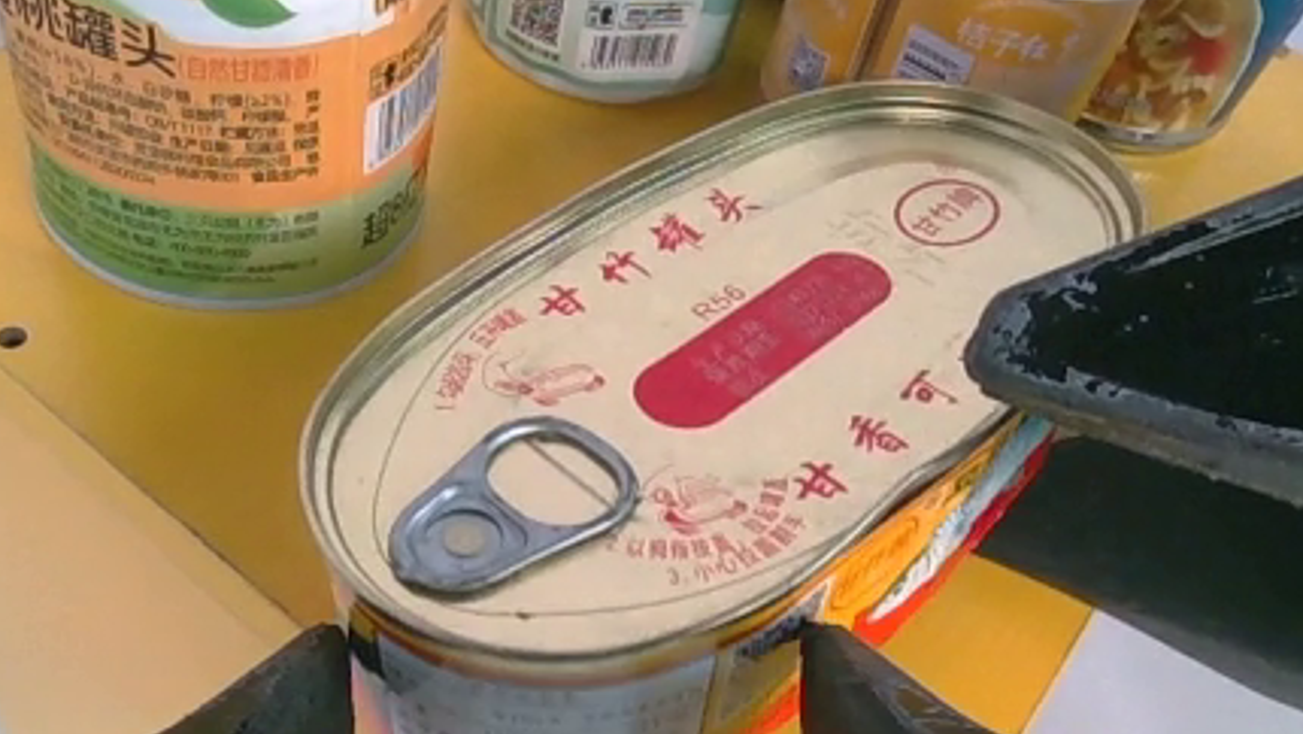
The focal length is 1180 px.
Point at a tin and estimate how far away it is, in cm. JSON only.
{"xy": [680, 432], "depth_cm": 15.2}
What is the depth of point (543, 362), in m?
0.157
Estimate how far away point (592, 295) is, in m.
0.167
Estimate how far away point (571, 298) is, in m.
0.166
